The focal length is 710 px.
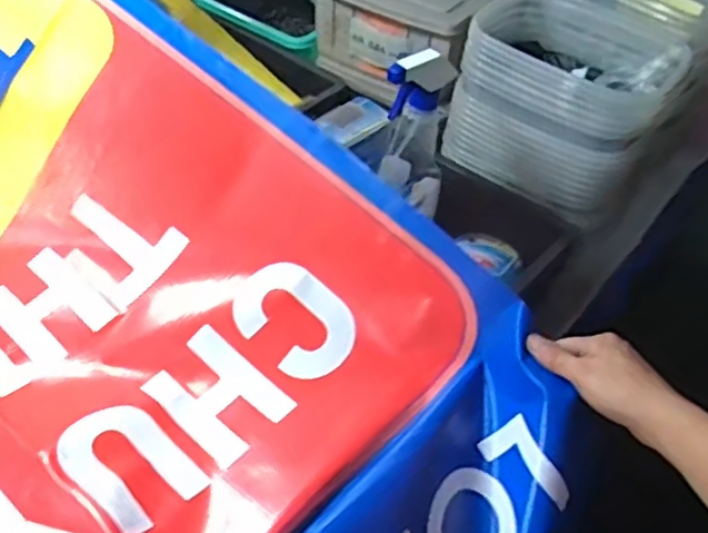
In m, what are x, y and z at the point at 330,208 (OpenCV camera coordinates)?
(-0.022, -0.052, 0.643)

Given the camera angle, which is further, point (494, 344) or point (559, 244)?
point (559, 244)

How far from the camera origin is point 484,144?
33.04 inches

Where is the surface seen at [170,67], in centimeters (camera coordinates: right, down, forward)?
(-17.0, -18.5, 64.5)

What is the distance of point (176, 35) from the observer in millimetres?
640

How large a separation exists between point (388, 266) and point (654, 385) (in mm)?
230

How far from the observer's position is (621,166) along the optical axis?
0.76 meters

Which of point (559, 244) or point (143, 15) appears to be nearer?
point (143, 15)

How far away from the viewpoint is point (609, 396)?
0.53 meters

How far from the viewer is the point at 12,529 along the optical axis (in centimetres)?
50.6

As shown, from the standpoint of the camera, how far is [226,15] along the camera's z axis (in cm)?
105.1

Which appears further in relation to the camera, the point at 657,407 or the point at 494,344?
the point at 494,344

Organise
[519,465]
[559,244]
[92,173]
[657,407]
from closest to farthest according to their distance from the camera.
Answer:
1. [657,407]
2. [519,465]
3. [92,173]
4. [559,244]

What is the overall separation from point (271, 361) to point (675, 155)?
65.8 cm

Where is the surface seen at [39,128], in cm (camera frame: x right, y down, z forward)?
(-30.8, -13.5, 67.2)

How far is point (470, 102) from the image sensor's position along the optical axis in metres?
0.83

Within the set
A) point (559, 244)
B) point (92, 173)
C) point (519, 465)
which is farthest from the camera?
point (559, 244)

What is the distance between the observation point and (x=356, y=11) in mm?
921

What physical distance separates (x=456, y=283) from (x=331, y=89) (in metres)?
0.43

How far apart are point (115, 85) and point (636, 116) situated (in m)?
0.51

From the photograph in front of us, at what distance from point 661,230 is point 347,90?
1093 millimetres

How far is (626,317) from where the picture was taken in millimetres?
1835

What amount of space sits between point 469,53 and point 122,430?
20.95 inches
